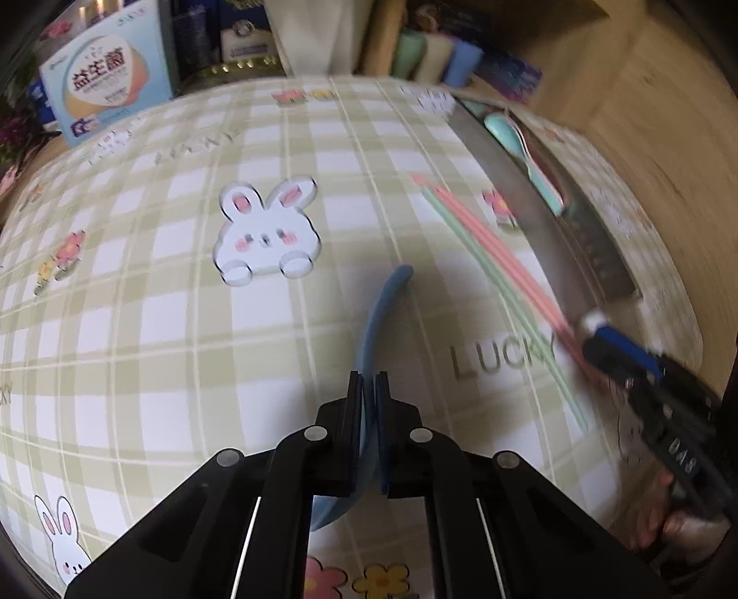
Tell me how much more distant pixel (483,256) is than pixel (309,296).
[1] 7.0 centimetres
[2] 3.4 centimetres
2
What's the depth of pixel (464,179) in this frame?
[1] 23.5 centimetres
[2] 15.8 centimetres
1
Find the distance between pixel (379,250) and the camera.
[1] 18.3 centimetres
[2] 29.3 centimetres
1
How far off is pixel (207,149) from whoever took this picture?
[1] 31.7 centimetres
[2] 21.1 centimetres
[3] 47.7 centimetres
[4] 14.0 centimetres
2
